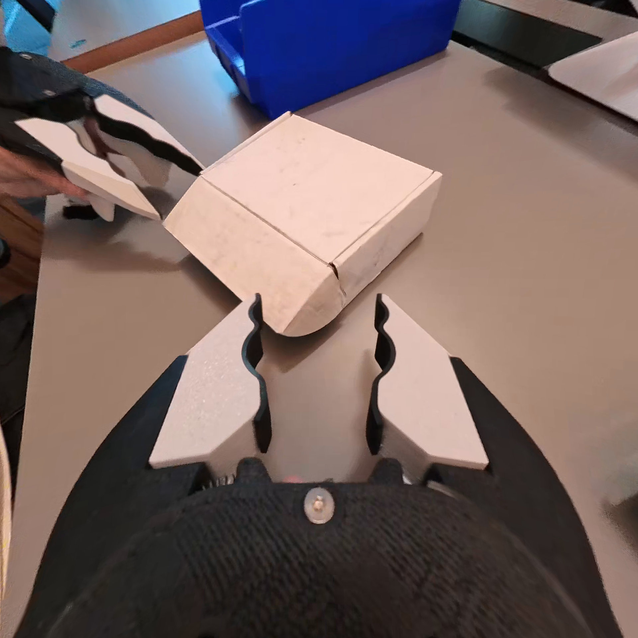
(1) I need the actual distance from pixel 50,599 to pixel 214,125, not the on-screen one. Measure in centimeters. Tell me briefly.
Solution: Just about 44.9 centimetres.
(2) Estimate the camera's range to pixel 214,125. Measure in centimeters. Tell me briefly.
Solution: I'd say 35.8 centimetres.
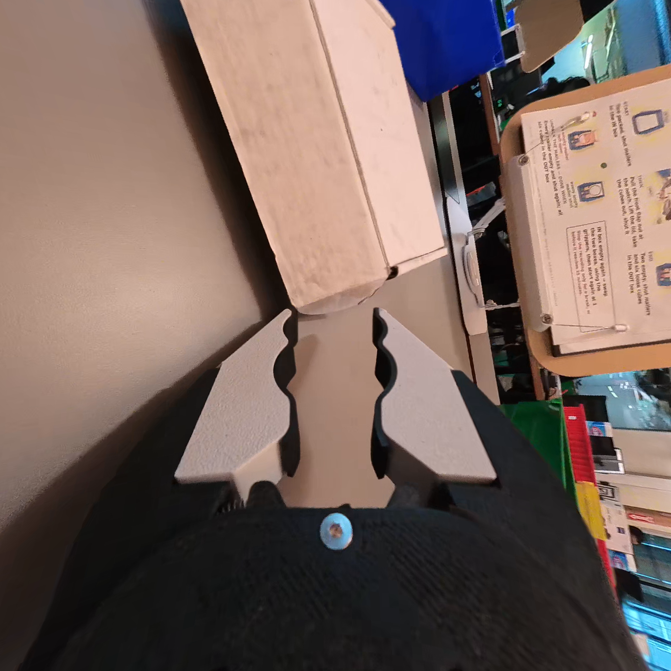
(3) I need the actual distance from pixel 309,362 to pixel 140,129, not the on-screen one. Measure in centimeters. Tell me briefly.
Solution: Just about 12.4 centimetres.
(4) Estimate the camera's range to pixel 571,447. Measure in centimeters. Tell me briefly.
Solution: I'd say 144.9 centimetres.
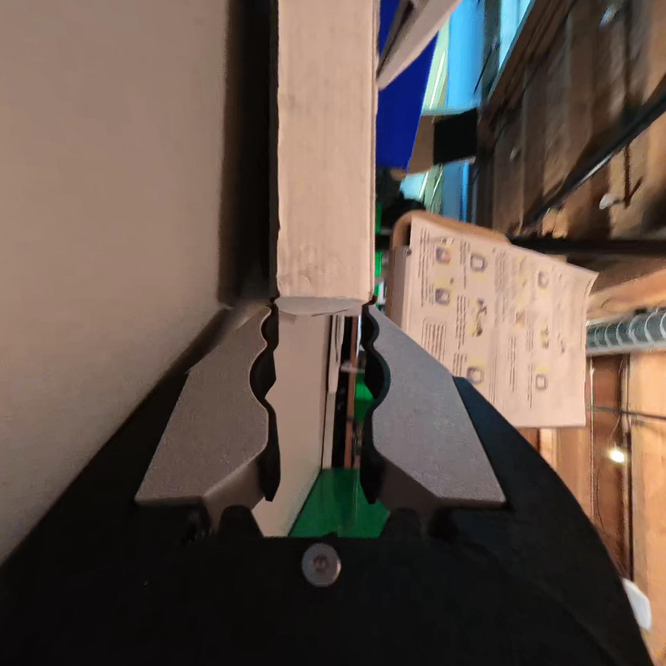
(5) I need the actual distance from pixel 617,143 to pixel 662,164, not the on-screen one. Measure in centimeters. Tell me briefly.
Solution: Just about 42.6 centimetres.
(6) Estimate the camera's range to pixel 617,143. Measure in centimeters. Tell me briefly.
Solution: I'd say 328.6 centimetres.
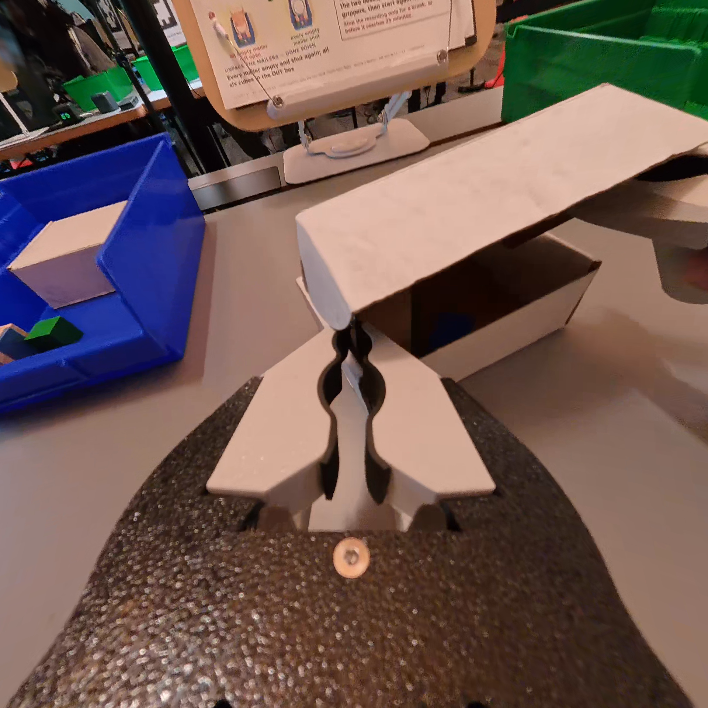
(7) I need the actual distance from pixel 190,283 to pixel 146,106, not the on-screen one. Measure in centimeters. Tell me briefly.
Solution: Just about 141.2 centimetres.
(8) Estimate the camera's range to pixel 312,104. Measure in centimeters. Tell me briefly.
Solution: I'd say 33.9 centimetres.
